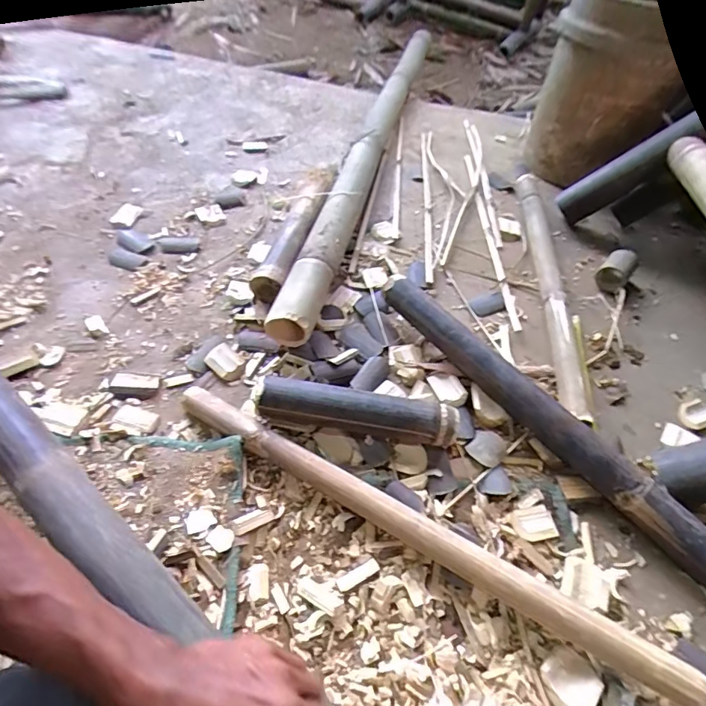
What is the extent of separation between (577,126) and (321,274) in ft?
2.354

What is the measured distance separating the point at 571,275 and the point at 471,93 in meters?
1.295

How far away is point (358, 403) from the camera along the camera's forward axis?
59.5 cm

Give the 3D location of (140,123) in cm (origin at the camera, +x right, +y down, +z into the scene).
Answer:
(-51.9, -56.3, 111.4)

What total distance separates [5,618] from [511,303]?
769 millimetres

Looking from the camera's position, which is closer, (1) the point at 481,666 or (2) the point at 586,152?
(1) the point at 481,666

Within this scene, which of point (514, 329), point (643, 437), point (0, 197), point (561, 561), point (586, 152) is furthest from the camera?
point (586, 152)

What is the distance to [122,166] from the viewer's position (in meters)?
0.963

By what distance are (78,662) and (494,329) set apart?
0.681m

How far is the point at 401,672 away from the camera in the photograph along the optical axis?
0.459 metres

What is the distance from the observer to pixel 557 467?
62.7 centimetres

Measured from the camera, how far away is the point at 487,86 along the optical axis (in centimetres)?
185.2

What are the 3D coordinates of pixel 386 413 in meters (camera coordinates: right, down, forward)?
(0.043, 0.079, 0.591)

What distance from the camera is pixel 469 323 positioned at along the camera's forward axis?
0.781 m

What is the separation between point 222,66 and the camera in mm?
1146

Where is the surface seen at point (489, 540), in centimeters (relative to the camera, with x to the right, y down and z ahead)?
(16.6, 22.8, 55.4)

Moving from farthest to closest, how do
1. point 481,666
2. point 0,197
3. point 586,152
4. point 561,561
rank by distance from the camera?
point 586,152, point 0,197, point 561,561, point 481,666

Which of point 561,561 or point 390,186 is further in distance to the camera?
point 390,186

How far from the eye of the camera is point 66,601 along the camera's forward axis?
1.011ft

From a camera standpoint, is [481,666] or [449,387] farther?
[449,387]

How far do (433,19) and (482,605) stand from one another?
239.8cm

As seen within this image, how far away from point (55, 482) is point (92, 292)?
0.398 meters

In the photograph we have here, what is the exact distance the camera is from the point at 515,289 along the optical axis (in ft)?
2.746
